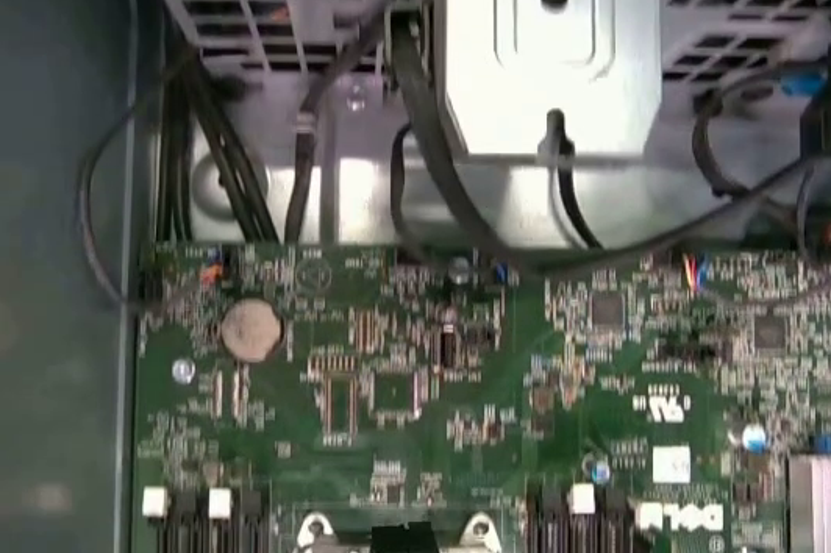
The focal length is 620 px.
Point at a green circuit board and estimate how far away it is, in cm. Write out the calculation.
Position in the image: (366, 388)
Edge pixels: (135, 443), (789, 460)
Span in pixels = sqrt((789 - 135)^2 + (460 - 443)^2) = 654 px
Actual span ≈ 22.7 cm
Depth = focal length * actual span / span in pixels = 620 * 22.7 / 654 = 21.5 cm
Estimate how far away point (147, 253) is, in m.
0.212
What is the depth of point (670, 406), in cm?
21.5
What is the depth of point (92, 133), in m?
0.182
